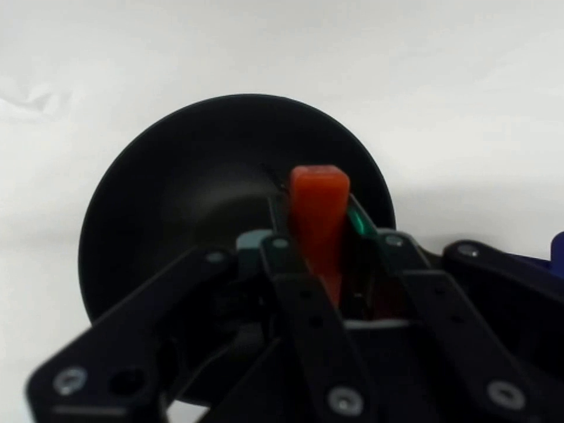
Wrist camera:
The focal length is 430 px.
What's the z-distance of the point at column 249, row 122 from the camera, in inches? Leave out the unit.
12.3
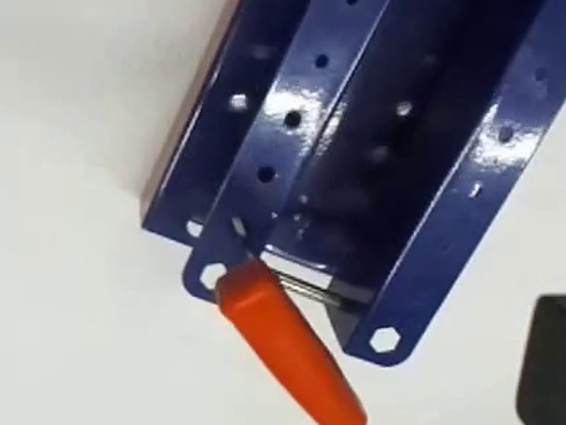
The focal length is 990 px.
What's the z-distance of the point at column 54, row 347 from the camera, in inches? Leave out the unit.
19.4
